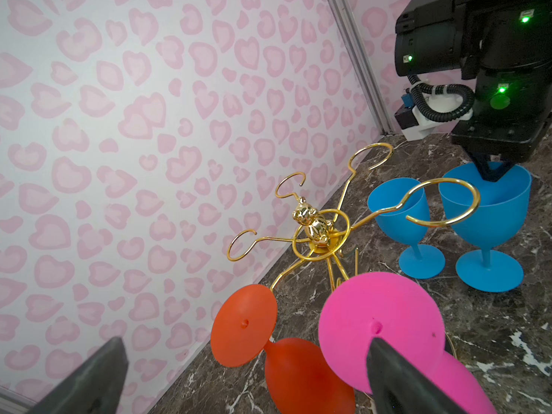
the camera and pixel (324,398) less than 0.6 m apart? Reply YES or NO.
YES
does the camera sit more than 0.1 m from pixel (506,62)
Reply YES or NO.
YES
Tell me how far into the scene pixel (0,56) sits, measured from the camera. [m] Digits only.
0.391
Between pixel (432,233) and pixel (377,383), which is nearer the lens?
pixel (377,383)
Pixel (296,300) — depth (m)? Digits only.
0.607
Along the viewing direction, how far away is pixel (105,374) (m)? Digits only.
0.073
